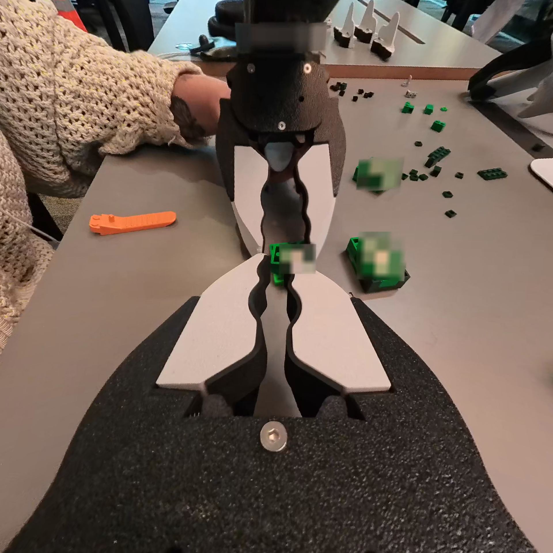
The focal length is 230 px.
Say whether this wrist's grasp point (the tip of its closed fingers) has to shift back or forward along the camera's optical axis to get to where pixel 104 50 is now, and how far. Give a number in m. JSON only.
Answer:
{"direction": "forward", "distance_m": 0.089}

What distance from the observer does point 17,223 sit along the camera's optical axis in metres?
0.207

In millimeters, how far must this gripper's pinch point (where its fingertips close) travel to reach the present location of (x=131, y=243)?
150

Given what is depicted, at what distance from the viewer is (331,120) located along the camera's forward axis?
0.177 metres

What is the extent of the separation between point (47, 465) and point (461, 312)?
0.291 metres

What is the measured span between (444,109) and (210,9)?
0.675 metres

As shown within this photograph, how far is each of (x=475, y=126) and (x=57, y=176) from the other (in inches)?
23.50

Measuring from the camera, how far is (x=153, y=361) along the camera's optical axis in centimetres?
6.9

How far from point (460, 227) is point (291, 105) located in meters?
0.210

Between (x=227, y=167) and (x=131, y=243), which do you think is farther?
(x=131, y=243)

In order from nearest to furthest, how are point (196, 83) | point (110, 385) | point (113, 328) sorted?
point (110, 385) < point (113, 328) < point (196, 83)

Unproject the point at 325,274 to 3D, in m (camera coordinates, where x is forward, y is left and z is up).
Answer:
(0.203, -0.043, 0.002)

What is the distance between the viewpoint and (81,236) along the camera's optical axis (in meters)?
0.212

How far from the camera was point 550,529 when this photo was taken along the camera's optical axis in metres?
0.122

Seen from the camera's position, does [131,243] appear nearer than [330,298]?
No

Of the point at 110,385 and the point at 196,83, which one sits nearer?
the point at 110,385

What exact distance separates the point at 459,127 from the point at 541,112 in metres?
0.129

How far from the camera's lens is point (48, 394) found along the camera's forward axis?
14.4 cm

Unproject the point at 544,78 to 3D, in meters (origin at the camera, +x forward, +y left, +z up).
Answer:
(0.352, -0.406, 0.300)

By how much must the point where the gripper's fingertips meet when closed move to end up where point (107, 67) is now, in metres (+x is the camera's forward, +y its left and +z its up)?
(0.085, 0.167, 0.196)

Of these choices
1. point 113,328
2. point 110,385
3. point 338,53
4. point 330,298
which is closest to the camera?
point 110,385

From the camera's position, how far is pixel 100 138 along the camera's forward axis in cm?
25.4

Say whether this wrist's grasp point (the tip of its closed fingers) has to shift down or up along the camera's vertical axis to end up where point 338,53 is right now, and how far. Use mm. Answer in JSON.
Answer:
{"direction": "up", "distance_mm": 445}

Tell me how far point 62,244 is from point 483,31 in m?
3.642

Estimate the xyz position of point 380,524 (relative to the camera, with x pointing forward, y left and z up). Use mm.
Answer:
(39, -17, -41)

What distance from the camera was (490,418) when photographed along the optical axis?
0.487 ft

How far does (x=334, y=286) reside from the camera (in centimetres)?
10.2
